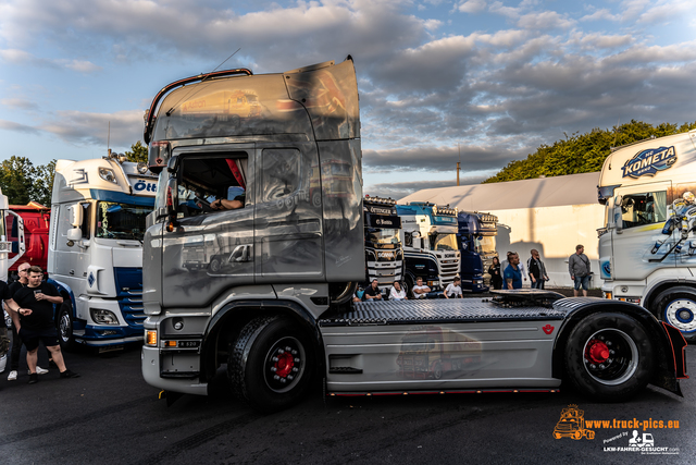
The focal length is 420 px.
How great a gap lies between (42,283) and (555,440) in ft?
22.8

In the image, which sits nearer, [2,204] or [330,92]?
[330,92]

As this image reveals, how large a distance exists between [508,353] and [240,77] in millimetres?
4180

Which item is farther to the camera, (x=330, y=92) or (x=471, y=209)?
(x=471, y=209)

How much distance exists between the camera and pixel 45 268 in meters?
14.6

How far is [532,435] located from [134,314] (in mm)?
6399

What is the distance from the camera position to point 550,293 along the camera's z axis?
5.27 metres

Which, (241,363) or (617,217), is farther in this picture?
(617,217)

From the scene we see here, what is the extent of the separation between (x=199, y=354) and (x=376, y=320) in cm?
187

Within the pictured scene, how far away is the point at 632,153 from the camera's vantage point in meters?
8.72

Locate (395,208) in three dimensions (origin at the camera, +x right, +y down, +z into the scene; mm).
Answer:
(1645, -832, 14742)

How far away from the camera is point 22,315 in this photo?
599cm

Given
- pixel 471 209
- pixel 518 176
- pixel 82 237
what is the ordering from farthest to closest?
1. pixel 518 176
2. pixel 471 209
3. pixel 82 237

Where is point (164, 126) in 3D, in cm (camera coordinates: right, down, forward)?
(-203, -117, 470)

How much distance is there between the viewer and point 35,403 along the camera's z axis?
522cm

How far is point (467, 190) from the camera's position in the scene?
28672mm

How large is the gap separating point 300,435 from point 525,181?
25.0m

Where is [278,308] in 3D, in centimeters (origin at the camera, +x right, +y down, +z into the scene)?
(-74, 81, 454)

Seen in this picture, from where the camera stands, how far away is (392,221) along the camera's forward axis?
14242mm

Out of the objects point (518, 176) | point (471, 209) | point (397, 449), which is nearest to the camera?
point (397, 449)

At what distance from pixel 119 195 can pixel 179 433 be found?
4906 mm

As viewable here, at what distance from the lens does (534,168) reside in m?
44.2

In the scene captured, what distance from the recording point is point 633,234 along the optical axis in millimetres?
8234
